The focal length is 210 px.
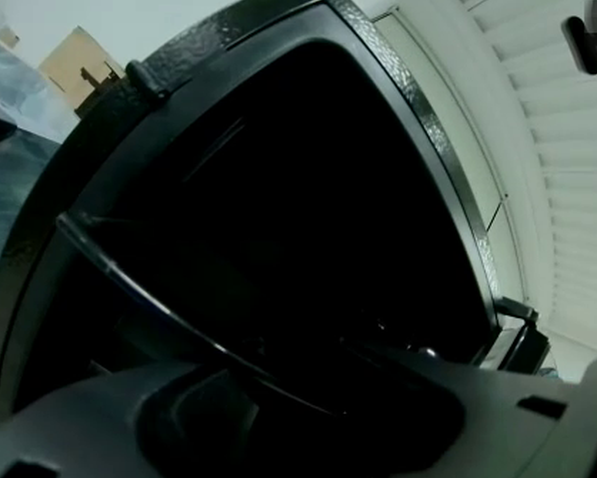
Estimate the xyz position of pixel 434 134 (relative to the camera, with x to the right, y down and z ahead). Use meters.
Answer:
(0.080, -0.061, 0.107)

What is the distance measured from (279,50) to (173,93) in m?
0.046

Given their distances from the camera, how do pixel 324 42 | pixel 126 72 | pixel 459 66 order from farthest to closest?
pixel 459 66, pixel 324 42, pixel 126 72

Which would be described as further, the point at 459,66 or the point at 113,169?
the point at 459,66

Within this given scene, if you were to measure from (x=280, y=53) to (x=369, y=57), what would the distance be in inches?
1.85

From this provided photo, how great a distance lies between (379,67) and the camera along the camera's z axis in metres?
0.089

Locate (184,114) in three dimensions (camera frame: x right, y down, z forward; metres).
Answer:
(-0.041, -0.045, 0.066)

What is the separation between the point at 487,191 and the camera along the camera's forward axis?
1392 millimetres

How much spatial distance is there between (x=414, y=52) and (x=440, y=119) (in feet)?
1.593

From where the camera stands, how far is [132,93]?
0.184 feet

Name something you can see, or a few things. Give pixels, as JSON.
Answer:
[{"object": "shelf", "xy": [160, 301]}]

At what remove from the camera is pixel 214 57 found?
6.4 cm

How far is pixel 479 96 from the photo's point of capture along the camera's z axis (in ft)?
3.558

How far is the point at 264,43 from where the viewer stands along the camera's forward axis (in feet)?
0.226

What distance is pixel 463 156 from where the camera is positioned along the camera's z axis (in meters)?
1.245

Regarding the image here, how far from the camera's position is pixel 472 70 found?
0.985 meters

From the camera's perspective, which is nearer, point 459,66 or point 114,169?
point 114,169

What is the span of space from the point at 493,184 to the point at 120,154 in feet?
7.276
